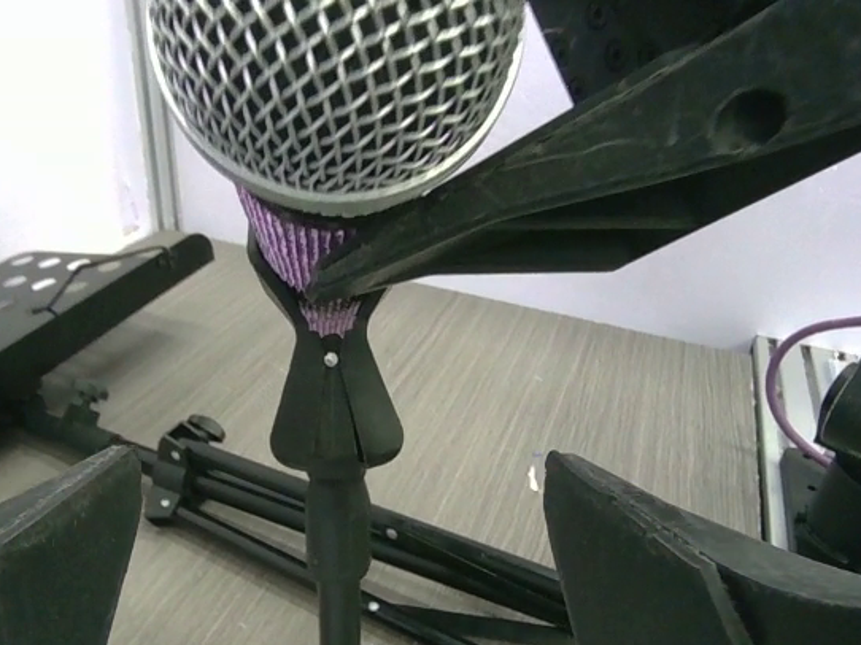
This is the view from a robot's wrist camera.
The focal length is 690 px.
From the lens, the purple-glitter microphone at x=337, y=96 is about 0.093 m away.
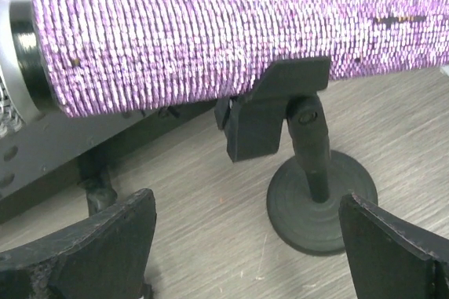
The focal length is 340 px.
From the lens, the purple-glitter microphone is about 0.100 m away.
